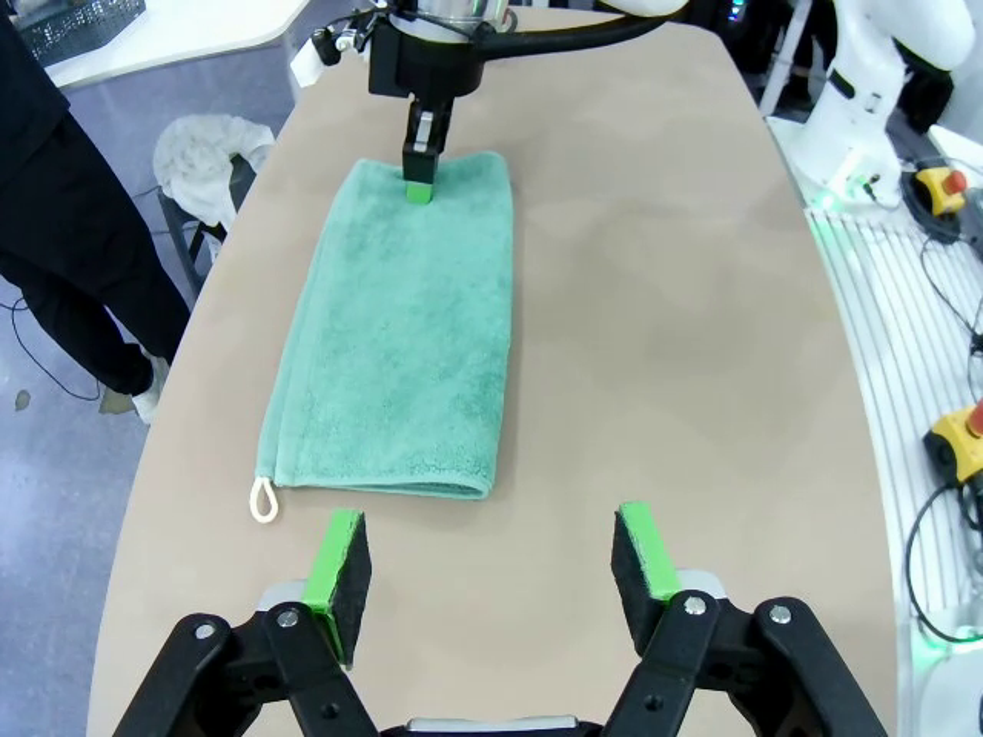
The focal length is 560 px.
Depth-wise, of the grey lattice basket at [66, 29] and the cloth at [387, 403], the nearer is the cloth.
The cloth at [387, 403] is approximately 17.9 centimetres in width.
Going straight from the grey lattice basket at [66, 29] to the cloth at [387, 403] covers 134.7 centimetres.
